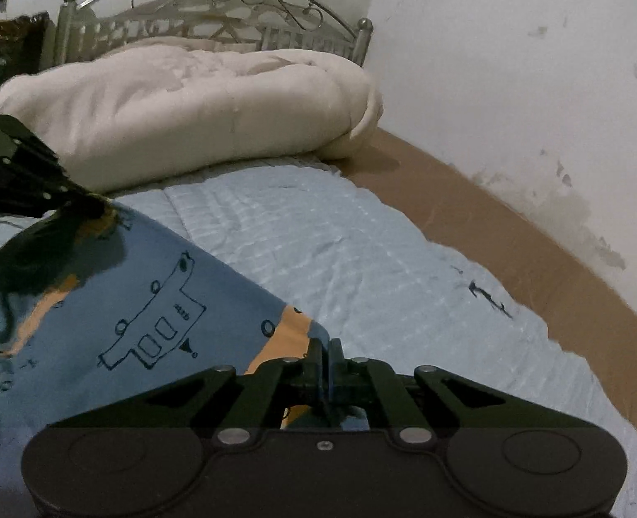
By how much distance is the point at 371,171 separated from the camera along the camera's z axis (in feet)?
2.81

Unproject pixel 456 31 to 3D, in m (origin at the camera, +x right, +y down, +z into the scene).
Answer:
(0.597, -1.016, 0.990)

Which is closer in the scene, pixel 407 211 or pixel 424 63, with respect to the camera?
pixel 407 211

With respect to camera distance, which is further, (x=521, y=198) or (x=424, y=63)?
(x=424, y=63)

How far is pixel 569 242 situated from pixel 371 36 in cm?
144.2

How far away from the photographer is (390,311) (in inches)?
12.17

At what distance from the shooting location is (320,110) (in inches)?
23.18

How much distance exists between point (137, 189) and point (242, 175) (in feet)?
0.59

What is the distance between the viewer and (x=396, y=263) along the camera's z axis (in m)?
0.38

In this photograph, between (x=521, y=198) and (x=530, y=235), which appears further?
(x=521, y=198)

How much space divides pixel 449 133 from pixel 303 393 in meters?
1.38

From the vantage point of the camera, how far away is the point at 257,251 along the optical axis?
1.141 feet

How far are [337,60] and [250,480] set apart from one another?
2.690ft

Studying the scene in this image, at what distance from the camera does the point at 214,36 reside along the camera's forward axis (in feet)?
3.51

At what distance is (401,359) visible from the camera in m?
0.26

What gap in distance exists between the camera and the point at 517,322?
1.121ft

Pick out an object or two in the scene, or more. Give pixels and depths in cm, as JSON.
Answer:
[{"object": "quilt", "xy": [321, 234], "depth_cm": 40.0}]

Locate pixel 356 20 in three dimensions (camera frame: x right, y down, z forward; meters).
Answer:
(0.201, -1.338, 1.340)
